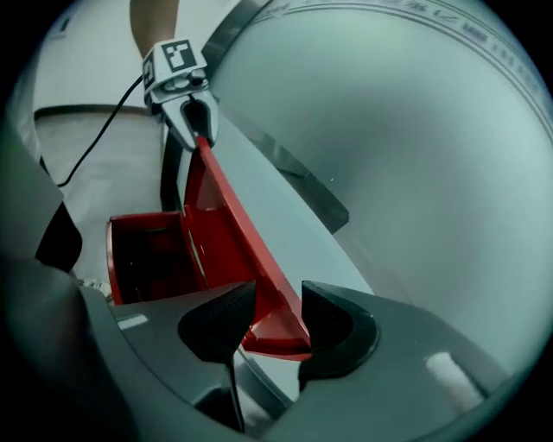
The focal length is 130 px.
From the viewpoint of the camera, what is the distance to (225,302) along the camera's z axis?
6.4 centimetres

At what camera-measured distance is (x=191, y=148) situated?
6.72 inches

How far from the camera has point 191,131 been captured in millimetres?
165

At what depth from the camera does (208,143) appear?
0.189m

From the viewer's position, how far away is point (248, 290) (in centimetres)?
8.7

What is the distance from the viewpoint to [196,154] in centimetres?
19.1

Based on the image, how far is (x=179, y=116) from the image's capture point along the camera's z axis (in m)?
0.142

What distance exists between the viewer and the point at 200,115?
0.182m

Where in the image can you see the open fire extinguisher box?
(143, 250)
